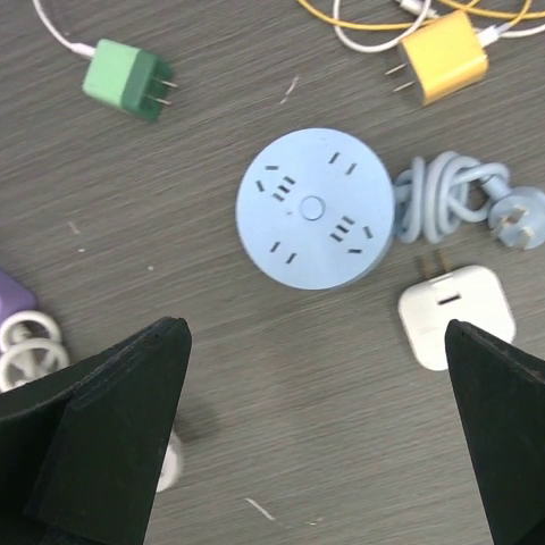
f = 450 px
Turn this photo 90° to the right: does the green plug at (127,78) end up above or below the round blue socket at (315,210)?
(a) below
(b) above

b

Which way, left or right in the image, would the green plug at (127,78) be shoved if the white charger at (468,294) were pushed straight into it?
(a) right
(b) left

b

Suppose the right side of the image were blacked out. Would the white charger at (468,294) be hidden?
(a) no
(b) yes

b

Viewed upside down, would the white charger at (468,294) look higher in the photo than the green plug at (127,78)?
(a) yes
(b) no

a

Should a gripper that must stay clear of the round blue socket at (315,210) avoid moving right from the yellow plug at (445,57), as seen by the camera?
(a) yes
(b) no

b

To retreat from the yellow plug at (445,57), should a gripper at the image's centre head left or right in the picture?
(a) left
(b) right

a

